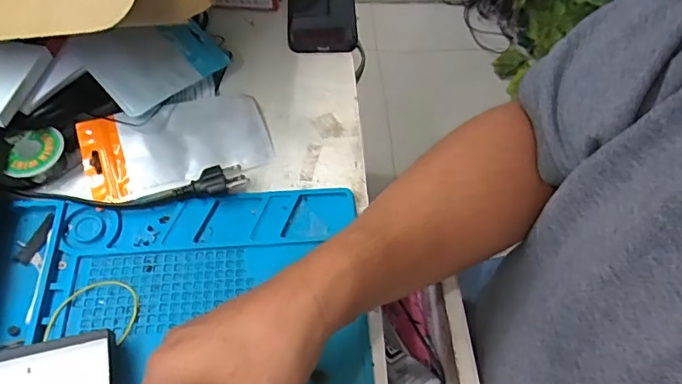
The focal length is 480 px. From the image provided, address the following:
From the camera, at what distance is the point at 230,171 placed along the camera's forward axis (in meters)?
0.42

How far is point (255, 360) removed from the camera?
0.26 metres

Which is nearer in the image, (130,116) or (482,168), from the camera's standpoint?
(482,168)

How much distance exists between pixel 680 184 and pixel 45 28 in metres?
0.40

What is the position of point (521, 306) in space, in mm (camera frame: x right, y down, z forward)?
(132, 84, 355)

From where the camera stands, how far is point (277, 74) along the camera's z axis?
0.50 meters

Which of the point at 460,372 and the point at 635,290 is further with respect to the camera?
the point at 460,372

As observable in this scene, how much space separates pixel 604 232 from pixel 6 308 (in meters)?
0.42

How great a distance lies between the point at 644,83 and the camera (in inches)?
10.08

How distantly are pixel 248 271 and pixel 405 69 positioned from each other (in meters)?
1.25

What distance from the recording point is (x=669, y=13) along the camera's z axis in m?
0.28

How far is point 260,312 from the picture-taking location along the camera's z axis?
267 mm

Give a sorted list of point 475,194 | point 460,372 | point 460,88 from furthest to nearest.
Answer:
point 460,88 → point 460,372 → point 475,194

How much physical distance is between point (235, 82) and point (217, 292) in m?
0.22

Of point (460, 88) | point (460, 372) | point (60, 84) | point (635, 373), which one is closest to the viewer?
point (635, 373)

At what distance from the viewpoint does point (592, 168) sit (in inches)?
11.48

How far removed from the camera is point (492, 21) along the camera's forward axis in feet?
5.09

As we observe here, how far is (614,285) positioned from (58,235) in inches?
15.77

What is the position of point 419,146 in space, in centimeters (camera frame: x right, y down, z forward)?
(22.7, -13.0, 139.5)

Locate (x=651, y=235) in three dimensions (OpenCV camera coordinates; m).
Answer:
(0.154, 0.022, 0.241)

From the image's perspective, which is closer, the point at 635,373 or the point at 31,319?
the point at 635,373

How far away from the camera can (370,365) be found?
35.7 cm

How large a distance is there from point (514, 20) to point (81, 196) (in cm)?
145.0
